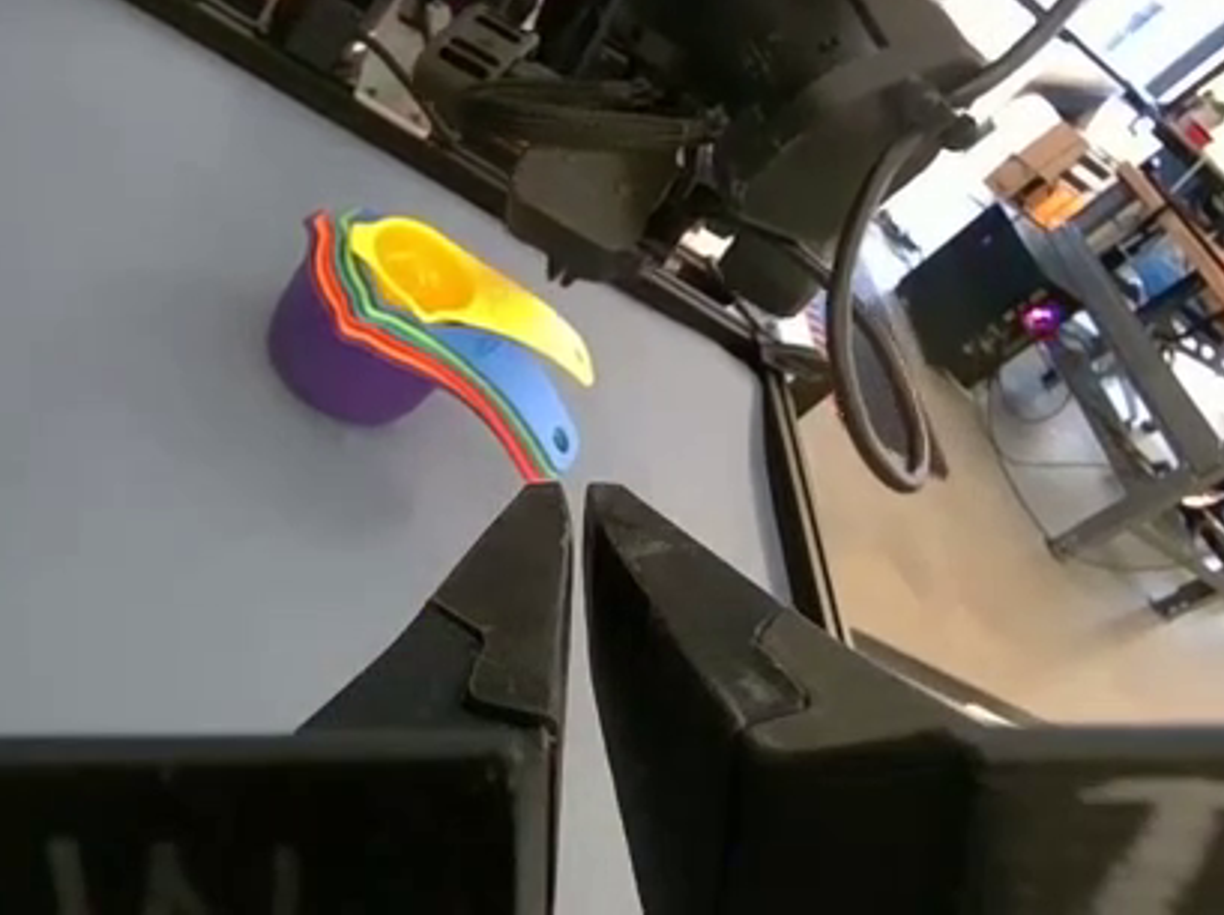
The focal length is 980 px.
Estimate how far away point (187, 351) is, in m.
0.406
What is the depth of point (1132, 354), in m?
3.109
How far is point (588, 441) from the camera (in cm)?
52.8
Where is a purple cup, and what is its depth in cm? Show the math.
Location: (333, 372)
Endpoints: (285, 294), (387, 419)
Span in pixels = √((387 − 285)² + (419 − 294)²) = 161 px
Real span ≈ 6.9 cm
Depth = focal length × real span ÷ span in pixels = 980 × 6.9 ÷ 161 = 42.0 cm
